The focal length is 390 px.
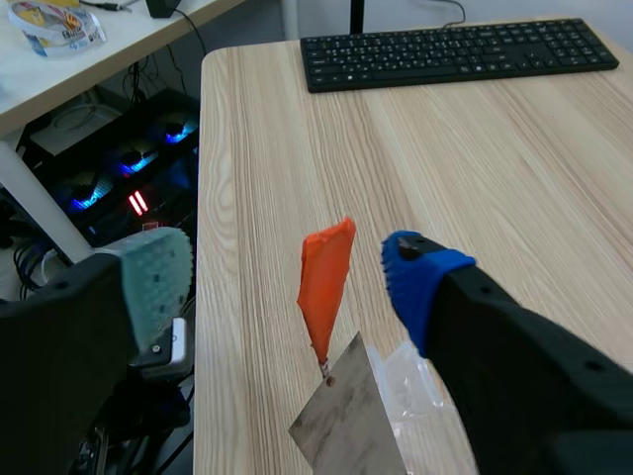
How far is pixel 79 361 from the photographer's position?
8.6cm

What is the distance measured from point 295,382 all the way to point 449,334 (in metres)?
0.196

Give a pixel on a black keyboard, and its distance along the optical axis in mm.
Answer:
(456, 54), 514 mm

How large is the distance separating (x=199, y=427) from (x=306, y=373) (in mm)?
79

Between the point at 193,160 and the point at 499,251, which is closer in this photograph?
the point at 499,251

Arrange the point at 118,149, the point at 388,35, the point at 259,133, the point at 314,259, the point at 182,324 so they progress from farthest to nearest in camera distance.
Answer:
the point at 118,149 → the point at 388,35 → the point at 259,133 → the point at 182,324 → the point at 314,259

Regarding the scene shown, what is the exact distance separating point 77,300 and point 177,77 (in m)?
1.169

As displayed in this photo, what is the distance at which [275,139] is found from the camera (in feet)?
1.427

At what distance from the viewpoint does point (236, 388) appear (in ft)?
0.889

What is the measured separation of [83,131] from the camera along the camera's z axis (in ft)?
4.917

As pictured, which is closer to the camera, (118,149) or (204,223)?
(204,223)

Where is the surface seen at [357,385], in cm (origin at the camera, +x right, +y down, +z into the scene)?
(1.5, 6.4, 16.4)

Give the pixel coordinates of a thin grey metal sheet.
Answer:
(347, 427)

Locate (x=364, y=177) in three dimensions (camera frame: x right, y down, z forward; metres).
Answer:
(0.042, -0.059, 0.394)

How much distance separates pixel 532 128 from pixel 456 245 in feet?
0.664

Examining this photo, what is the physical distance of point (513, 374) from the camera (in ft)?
0.254

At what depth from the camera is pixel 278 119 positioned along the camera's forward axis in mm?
457

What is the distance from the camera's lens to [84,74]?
526mm

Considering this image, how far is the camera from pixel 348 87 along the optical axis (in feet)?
1.594
